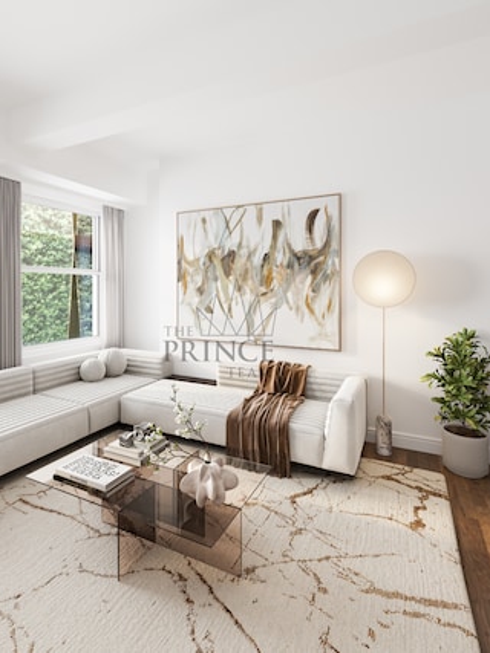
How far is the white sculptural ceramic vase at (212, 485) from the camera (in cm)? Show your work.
Endpoints: (179, 483), (238, 483)
True size ≈ 28.6 cm
Size in pixels = 238 − 179 = 59 px
Focal length ≈ 380 px
Depth = focal length × true size ÷ size in pixels = 380 × 28.6 ÷ 59 = 184.2 cm
